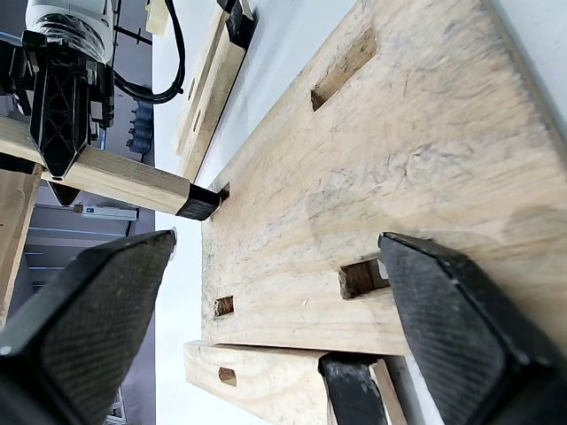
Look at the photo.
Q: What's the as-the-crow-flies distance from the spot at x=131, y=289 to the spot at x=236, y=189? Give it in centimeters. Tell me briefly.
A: approx 15.1 cm
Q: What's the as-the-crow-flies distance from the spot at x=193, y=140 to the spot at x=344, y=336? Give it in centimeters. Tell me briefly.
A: approx 30.0 cm
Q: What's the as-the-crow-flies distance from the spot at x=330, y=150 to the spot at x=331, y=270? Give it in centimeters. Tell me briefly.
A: approx 5.7 cm
